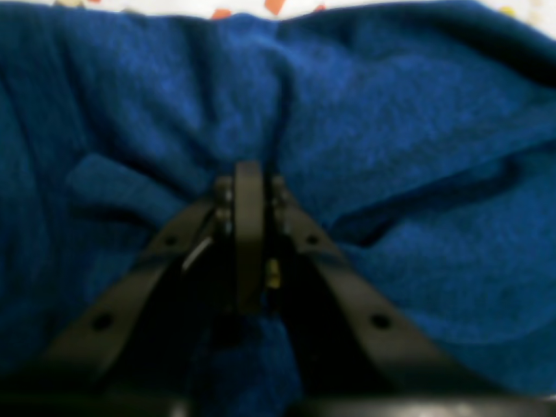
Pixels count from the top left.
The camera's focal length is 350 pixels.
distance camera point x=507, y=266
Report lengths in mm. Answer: roughly 126mm
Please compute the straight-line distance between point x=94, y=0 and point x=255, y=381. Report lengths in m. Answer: roughly 0.146m
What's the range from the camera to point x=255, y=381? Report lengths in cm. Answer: roughly 11.3cm
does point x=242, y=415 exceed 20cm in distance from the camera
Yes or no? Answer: no
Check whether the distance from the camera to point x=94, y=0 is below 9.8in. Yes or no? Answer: yes
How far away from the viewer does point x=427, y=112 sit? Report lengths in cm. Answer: roughly 13.1cm
